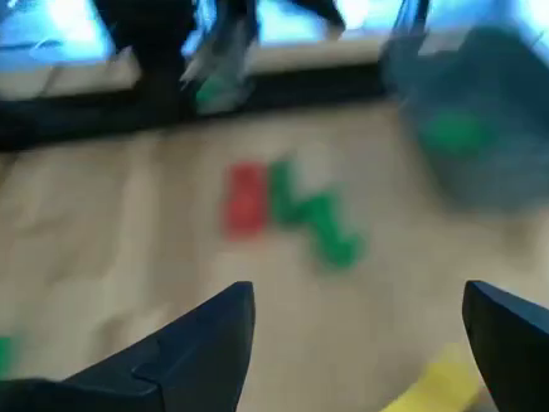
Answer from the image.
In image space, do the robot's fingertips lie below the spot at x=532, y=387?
no
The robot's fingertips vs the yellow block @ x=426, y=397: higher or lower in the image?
higher
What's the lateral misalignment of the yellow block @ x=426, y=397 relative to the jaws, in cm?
4.8cm right
